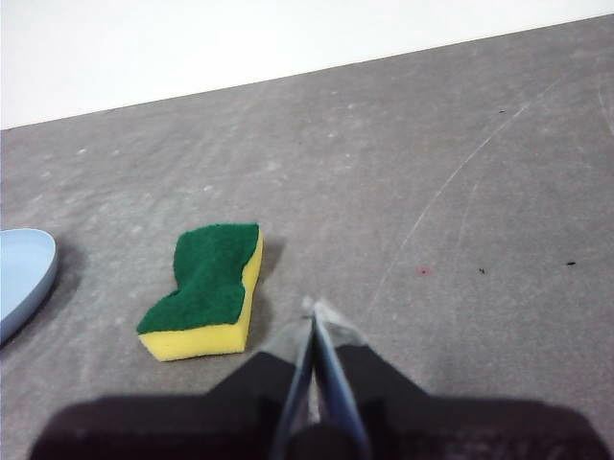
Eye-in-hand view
Q1. Give me the range from the camera to the spot at (x=443, y=357). (in m) A rough figure will do. Digits only.
A1. 0.24

Q2. For the spot at (x=304, y=146) and the spot at (x=583, y=302), which is farther from the camera?
A2. spot at (x=304, y=146)

Q3. Checking: how far is the spot at (x=423, y=193) from my camera right now? (in m) A rough figure will do. Digits only.
A3. 0.38

Q4. The spot at (x=455, y=390) vs the spot at (x=2, y=204): is the first one farther from the camera? Reply YES or NO.
A4. NO

Q5. dist the spot at (x=2, y=204) to the spot at (x=304, y=146)? (in m) A rough figure will do. Digits only.
A5. 0.41

Q6. Guess how far the spot at (x=113, y=136) is from the lens. (in m) A rough figure will do. Digits only.
A6. 0.71

